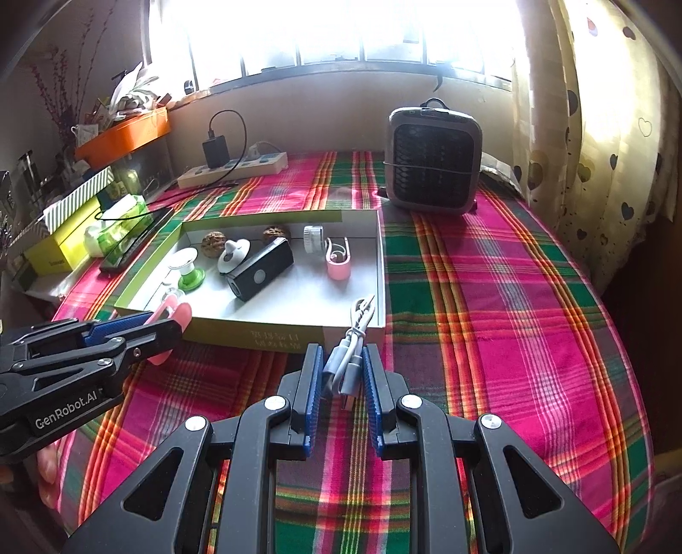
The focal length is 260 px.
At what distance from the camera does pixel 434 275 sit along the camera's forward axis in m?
0.233

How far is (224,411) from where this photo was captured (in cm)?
15.2

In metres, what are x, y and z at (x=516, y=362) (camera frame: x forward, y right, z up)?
(0.161, 0.136, -0.058)

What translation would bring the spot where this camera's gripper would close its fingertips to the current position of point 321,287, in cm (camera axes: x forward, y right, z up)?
(10.0, -1.6, 3.5)

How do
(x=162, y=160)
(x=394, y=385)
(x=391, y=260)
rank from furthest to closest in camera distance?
1. (x=162, y=160)
2. (x=391, y=260)
3. (x=394, y=385)

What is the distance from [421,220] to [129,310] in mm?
329

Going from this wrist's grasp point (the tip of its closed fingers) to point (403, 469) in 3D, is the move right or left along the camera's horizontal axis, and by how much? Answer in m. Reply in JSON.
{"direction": "right", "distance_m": 0.036}

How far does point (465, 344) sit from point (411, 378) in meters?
0.052

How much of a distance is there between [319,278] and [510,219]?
28.7 centimetres

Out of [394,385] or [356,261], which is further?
[356,261]

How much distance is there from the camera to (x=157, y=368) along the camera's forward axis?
0.576 ft

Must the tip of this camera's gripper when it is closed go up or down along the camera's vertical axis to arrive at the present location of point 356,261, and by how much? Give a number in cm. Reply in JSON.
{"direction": "up", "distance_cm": 6.0}

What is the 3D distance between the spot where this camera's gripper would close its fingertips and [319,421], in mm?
53

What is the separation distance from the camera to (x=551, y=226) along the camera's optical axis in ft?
1.164

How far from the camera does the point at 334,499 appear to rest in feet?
0.361

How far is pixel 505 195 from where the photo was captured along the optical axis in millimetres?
368

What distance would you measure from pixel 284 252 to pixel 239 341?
0.096 metres

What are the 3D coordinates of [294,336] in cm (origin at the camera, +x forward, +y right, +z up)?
(16.4, -2.9, -3.3)

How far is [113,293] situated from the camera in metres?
0.250

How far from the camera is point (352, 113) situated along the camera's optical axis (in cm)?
48.9

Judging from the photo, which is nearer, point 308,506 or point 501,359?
point 308,506

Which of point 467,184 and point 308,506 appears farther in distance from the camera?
point 467,184

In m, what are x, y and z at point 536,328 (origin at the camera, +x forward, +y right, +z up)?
(0.179, 0.172, -0.037)

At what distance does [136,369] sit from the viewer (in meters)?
0.173

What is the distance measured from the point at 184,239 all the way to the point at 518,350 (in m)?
0.374

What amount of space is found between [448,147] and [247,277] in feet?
0.826

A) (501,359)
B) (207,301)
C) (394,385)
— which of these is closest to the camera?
(394,385)
